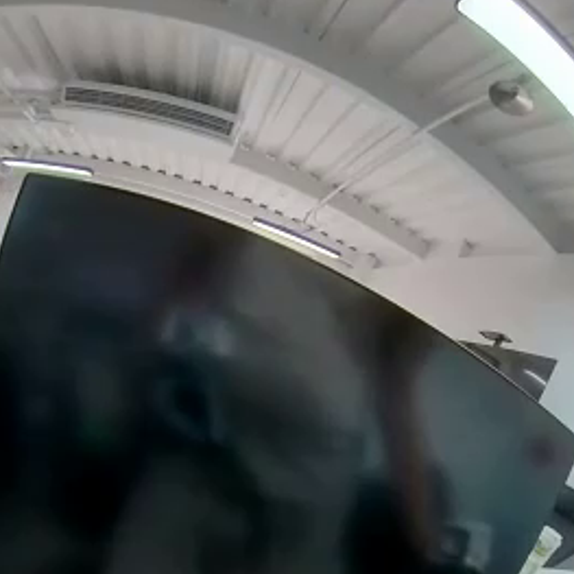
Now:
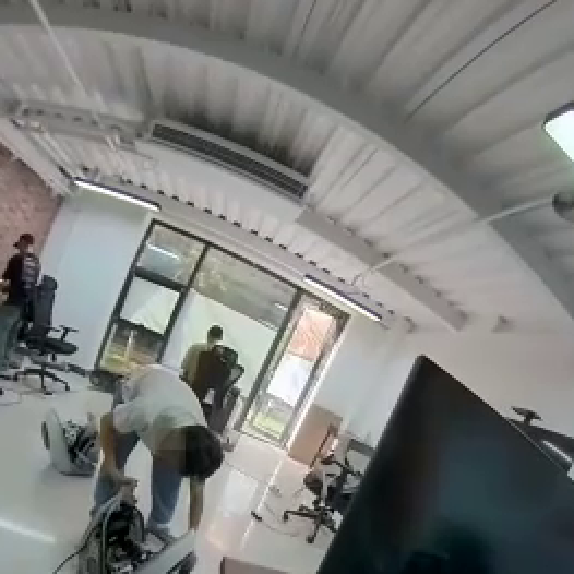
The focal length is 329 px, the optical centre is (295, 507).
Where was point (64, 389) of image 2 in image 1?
hidden
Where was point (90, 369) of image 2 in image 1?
hidden
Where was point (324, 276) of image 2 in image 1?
[276, 217]
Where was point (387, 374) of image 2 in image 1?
hidden
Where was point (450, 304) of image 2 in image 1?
[411, 232]
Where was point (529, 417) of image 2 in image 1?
[498, 340]
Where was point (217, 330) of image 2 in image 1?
hidden
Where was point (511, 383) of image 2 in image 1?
[480, 307]
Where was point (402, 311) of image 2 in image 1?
[363, 245]
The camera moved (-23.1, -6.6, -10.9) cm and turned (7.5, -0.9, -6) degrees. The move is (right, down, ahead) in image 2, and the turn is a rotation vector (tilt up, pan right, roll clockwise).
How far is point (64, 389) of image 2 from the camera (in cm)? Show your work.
Same point in image 1: hidden, so can't triangulate
Depth by eye: about 343.6 cm
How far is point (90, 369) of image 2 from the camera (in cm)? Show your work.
Same point in image 1: hidden, so can't triangulate
Depth by eye: about 443.7 cm
